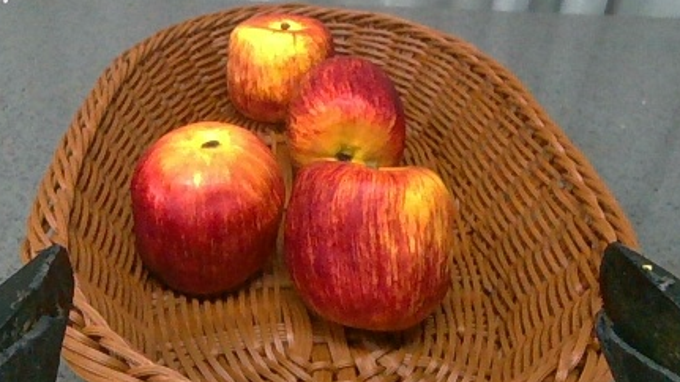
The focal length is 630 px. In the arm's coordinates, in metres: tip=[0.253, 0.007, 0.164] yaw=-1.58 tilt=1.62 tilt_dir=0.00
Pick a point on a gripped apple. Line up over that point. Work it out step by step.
Gripped apple: pixel (209, 180)
Going straight down, the gripper lands: below the picture
Error right in the picture: about -0.031 m
Error up in the picture: about 0.137 m
Picture right, in the arm's axes = (cos(yaw), sin(yaw)) = (cos(-1.58), sin(-1.58)) = (-0.009, -1.000)
Picture up, in the arm's axes = (-sin(yaw), cos(yaw)) = (1.000, -0.009)
Move = error right * picture right + error up * picture up = -0.031 * (-0.009, -1.000) + 0.137 * (1.000, -0.009) = (0.137, 0.030) m
Target = tip + move = (0.253, 0.007) + (0.137, 0.030) = (0.390, 0.037) m
Length of the move = sqrt(0.137^2 + 0.030^2) = 0.140 m
Lined up before moving (within 0.02 m)? 0.140 >= 0.02, so no
